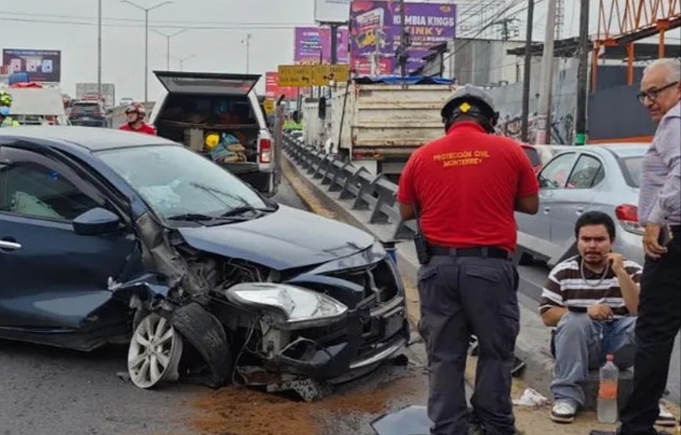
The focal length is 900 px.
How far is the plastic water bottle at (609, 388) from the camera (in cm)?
465.2
